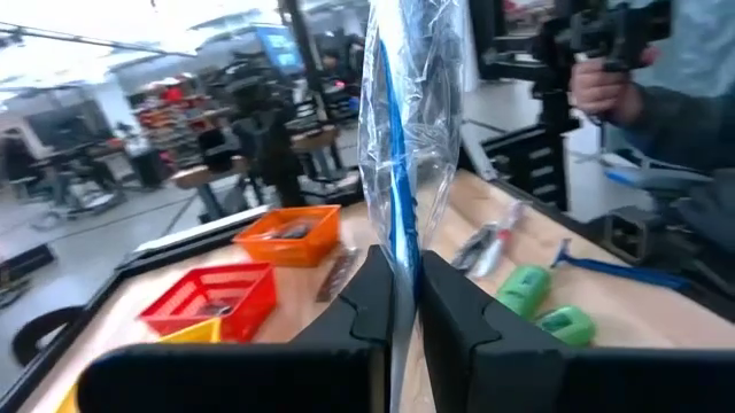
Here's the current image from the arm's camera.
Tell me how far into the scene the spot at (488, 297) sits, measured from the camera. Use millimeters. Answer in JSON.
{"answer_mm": 74}
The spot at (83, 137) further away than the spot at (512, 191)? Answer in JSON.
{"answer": true}
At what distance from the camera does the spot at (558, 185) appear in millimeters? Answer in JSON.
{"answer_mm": 933}
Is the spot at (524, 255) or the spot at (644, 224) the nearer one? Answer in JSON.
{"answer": "spot at (644, 224)"}
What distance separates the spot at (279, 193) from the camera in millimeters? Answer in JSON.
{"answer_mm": 747}
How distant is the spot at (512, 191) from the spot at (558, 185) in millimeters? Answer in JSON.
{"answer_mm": 314}
